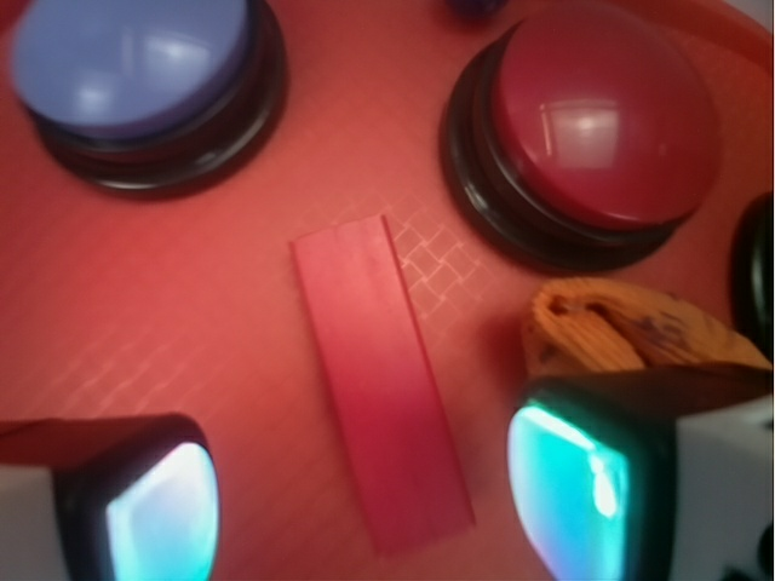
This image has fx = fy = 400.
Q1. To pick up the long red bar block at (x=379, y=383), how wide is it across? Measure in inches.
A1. roughly 1 in

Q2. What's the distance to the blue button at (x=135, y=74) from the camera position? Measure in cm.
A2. The depth is 10 cm.

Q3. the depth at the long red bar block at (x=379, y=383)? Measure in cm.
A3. About 11 cm.

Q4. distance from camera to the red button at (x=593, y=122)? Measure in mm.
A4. About 104 mm.

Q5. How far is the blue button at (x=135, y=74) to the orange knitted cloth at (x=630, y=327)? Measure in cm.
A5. I'd say 14 cm.

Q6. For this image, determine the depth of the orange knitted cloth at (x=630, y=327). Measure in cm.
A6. It's 9 cm away.

